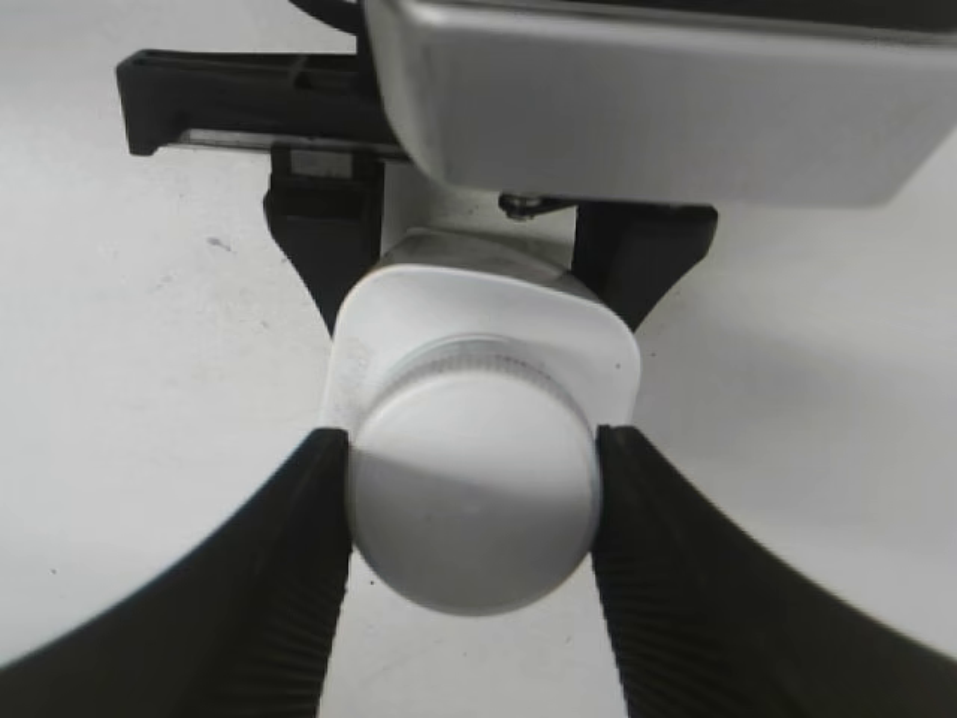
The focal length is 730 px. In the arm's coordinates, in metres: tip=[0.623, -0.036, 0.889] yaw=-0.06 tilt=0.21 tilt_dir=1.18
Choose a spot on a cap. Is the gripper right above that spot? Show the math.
Cap: pixel (474, 501)
Spot straight below the gripper: (475, 485)
Error right in the picture ≈ -0.001 m
Error up in the picture ≈ 0.005 m, ignoring height (the point only appears below the landing spot because of the viewpoint)
Picture right, in the arm's axes = (cos(yaw), sin(yaw)) = (cos(-0.06), sin(-0.06)) = (0.998, -0.060)
Picture up, in the arm's axes = (-sin(yaw), cos(yaw)) = (0.060, 0.998)
Move = error right × picture right + error up × picture up = -0.001 × (0.998, -0.060) + 0.005 × (0.060, 0.998) = (-0.001, 0.005) m
Goal = tip + move = (0.623, -0.036) + (-0.001, 0.005) = (0.622, -0.031) m
Length of the move = √((-0.001)² + 0.005²) = 0.005 m
Lined up (within 0.02 m)? 0.005 < 0.02, so yes
